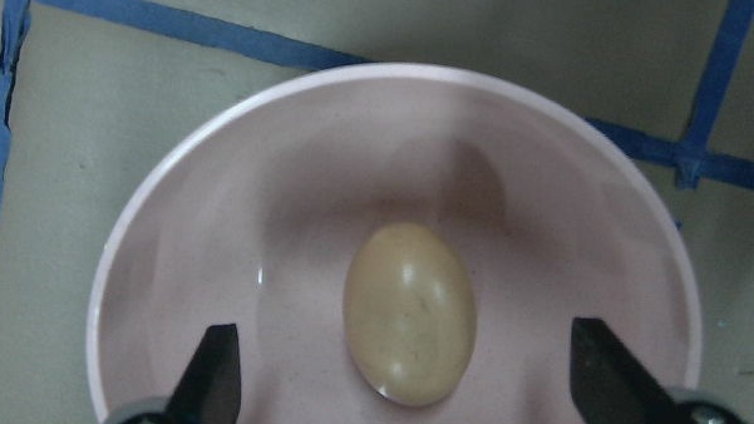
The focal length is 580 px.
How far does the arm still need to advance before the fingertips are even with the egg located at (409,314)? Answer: About 1.5 cm
